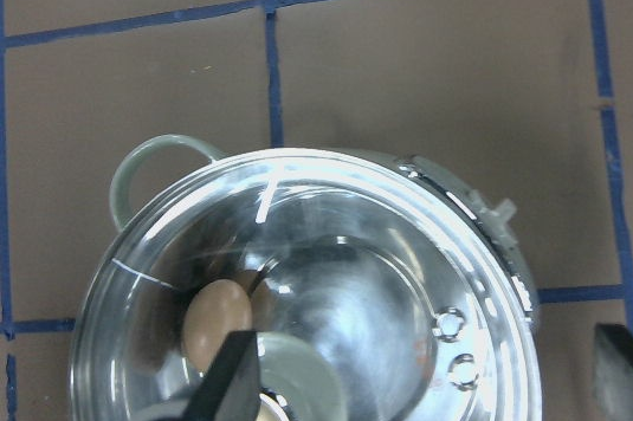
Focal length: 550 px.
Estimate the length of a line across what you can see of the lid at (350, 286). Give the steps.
True size ≈ 22.2 cm
Opposite edges: (91, 286), (515, 286)
Size in pixels = 515 − 91 = 424 px
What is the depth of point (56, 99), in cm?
45.8
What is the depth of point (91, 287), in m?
0.294
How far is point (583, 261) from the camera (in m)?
0.380
